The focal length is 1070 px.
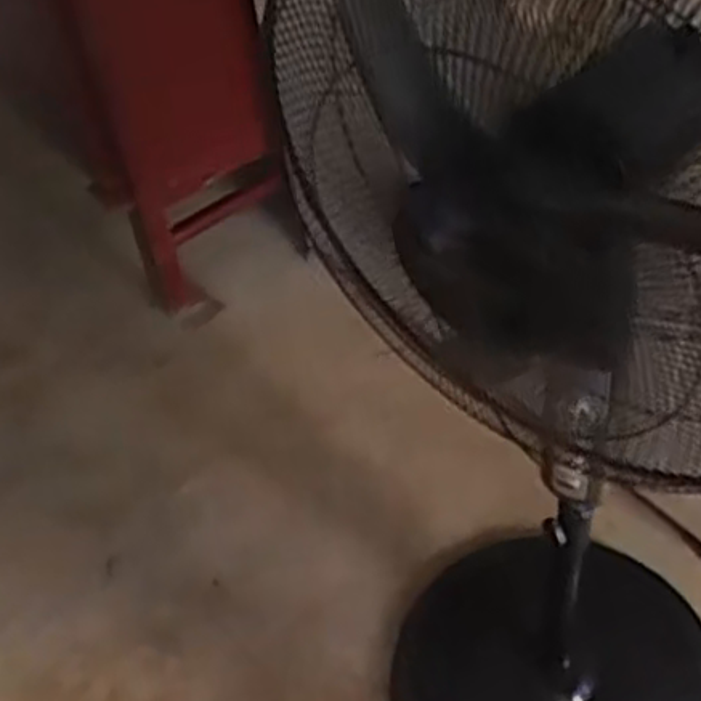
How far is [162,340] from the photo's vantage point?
2050 millimetres

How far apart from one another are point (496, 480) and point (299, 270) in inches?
27.53

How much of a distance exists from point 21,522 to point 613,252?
135.5cm

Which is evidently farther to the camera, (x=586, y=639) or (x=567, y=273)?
(x=586, y=639)

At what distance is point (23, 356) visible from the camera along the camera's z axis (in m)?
1.970

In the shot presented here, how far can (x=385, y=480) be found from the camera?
173.8cm

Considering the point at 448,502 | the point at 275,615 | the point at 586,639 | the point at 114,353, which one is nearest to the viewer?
the point at 586,639

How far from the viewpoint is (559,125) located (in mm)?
752

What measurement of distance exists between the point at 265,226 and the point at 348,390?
0.430 meters

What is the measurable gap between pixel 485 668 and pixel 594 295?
0.878 metres

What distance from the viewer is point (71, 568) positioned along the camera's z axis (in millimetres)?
1675

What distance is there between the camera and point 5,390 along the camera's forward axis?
196.3 centimetres

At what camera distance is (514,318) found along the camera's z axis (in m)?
0.744

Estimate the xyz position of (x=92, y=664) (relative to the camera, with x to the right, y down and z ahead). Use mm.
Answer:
(-369, 450, 1569)

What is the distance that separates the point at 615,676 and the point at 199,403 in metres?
0.751

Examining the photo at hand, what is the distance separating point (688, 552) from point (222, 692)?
0.697 metres

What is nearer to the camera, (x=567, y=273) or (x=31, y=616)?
(x=567, y=273)

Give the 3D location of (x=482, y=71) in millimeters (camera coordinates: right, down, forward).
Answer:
(75, -159, 606)

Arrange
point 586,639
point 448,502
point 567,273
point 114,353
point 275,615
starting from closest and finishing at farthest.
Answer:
point 567,273 < point 586,639 < point 275,615 < point 448,502 < point 114,353

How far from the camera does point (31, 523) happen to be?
179.4cm

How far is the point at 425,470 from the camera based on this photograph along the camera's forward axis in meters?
1.758

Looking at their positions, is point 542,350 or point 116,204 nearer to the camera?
point 542,350

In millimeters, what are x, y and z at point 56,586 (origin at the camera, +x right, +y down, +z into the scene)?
(-444, 356, 1655)
